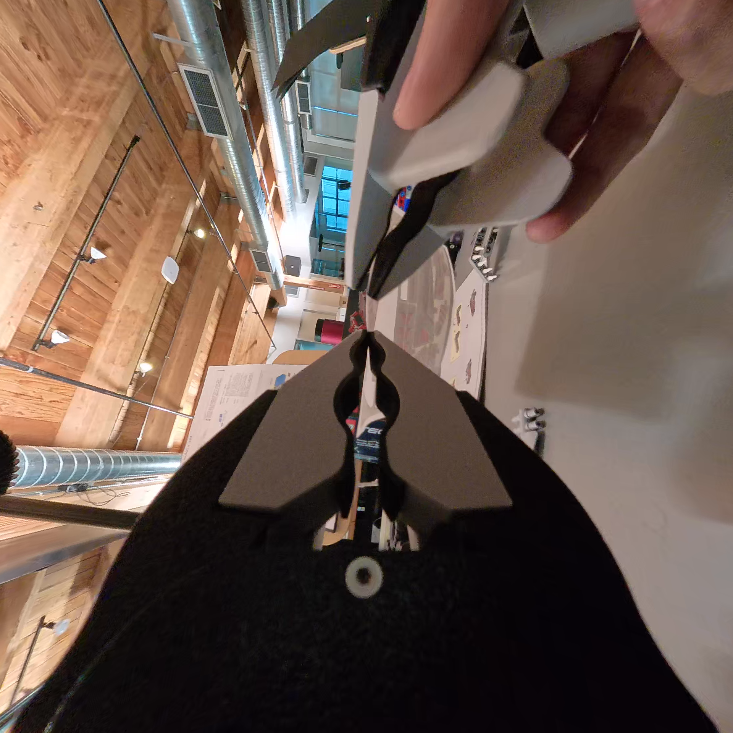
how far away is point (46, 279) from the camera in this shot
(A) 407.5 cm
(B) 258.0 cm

B

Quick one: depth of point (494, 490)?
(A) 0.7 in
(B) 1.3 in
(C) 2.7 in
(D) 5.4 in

C

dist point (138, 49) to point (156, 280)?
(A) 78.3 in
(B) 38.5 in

A

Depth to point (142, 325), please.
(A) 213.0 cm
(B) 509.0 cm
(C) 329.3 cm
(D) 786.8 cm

C

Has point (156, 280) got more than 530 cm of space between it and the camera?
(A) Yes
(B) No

B

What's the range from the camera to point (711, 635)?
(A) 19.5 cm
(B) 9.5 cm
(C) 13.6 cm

B

